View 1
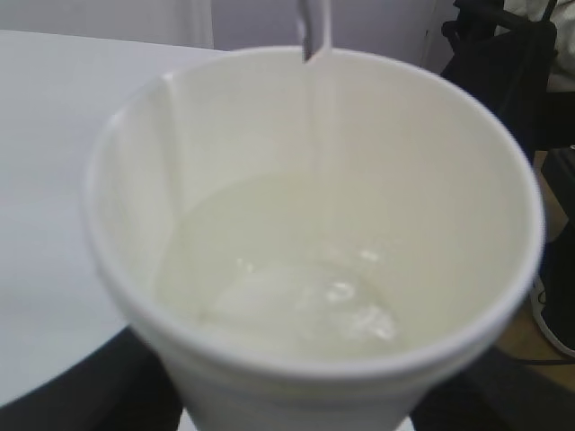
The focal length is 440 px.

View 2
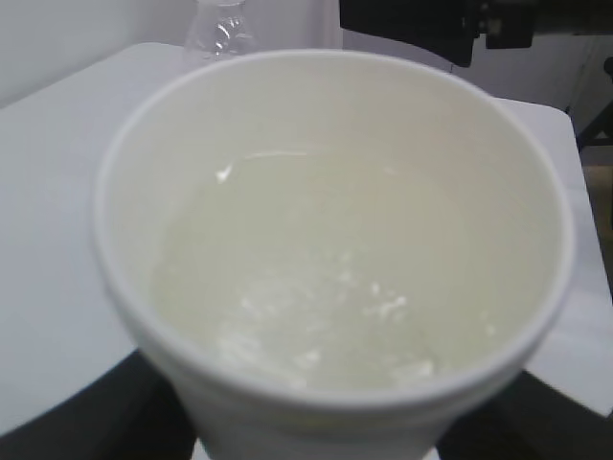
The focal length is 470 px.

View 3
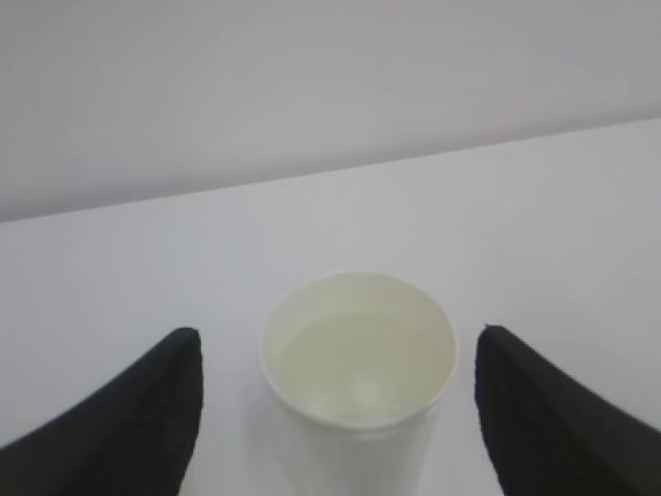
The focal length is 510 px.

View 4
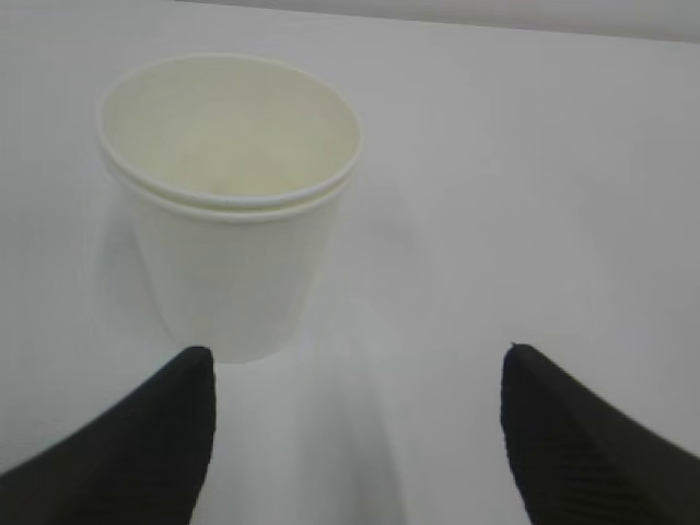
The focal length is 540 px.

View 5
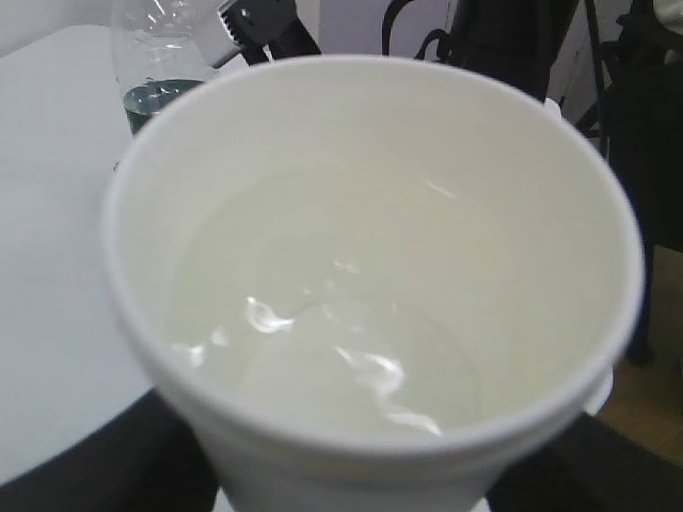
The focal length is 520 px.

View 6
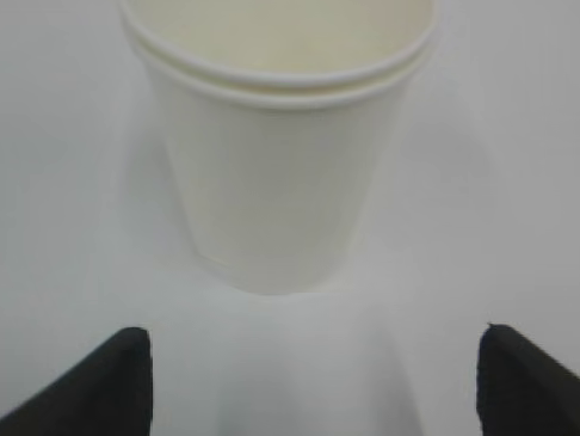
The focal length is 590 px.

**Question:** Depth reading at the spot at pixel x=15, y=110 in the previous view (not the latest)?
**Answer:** The camera sees the spot at pixel x=15, y=110 in the previous view (not the latest) at a depth of 47.2cm.

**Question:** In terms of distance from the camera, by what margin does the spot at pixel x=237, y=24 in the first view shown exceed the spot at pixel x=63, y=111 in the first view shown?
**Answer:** Relative to the camera, the spot at pixel x=237, y=24 in the first view shown is deeper than the spot at pixel x=63, y=111 in the first view shown by 99.6cm.

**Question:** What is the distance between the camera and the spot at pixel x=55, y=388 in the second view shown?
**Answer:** Along the camera's viewing axis, the spot at pixel x=55, y=388 in the second view shown is 25.3cm out.

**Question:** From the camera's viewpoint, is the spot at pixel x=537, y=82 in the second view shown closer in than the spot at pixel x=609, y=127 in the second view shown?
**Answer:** No.

